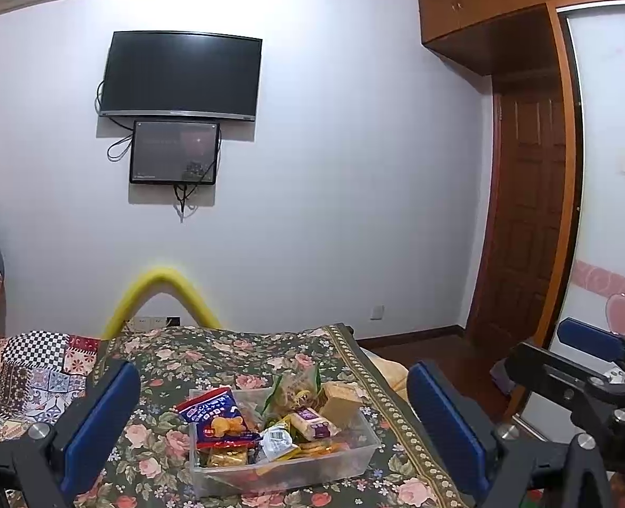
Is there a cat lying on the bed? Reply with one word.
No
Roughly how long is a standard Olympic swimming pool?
An Olympic swimming pool is 50 metres long.
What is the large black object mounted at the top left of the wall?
It is a flat-screen television.
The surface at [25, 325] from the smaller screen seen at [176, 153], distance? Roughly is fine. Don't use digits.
one hundred twenty centimetres
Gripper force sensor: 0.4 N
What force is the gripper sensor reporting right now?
The gripper force sensor reads 0.4 N.
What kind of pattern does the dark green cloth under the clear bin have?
It has a floral pattern with pink flowers and leaves.
